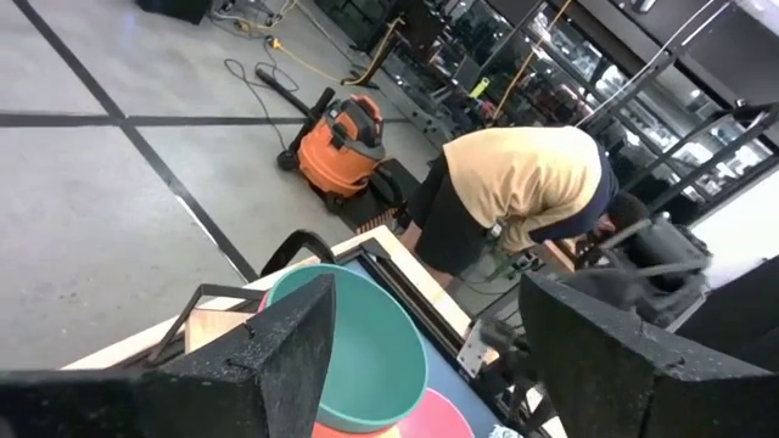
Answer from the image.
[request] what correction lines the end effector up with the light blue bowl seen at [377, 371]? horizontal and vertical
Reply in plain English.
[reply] 2.3 cm to the left and 16.6 cm down in the gripper's own frame.
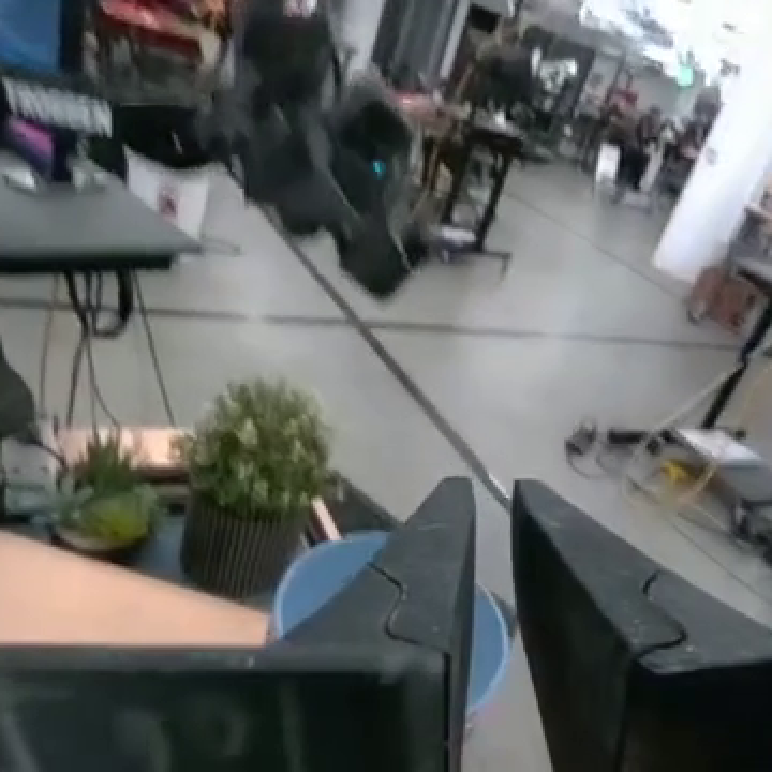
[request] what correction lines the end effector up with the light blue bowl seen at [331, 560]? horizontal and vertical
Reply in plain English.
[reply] 7.8 cm to the left and 23.1 cm down in the gripper's own frame.
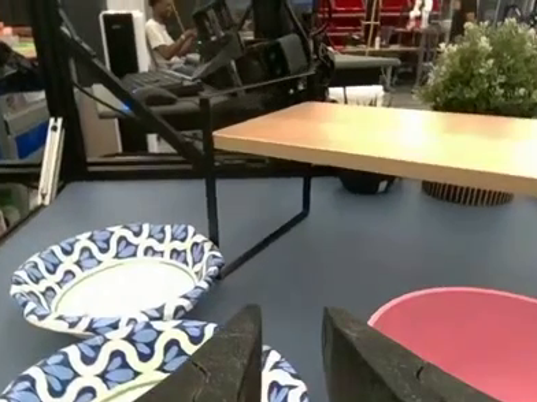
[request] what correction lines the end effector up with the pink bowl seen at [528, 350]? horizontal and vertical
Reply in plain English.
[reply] 15.4 cm to the right and 9.3 cm down in the gripper's own frame.
